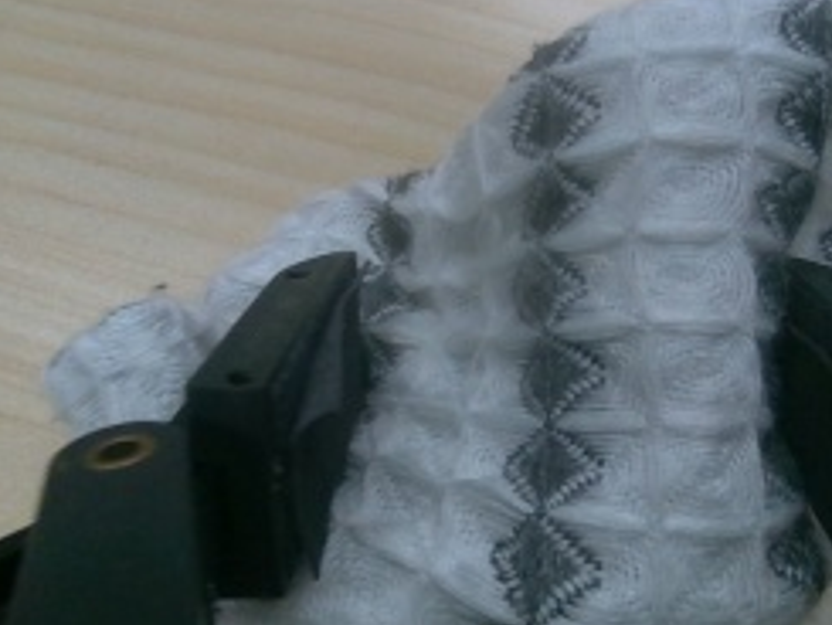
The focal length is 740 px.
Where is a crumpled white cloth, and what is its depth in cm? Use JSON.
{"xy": [657, 310], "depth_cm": 7.3}
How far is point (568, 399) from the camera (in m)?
0.07
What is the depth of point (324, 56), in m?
0.15
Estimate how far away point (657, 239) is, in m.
0.07
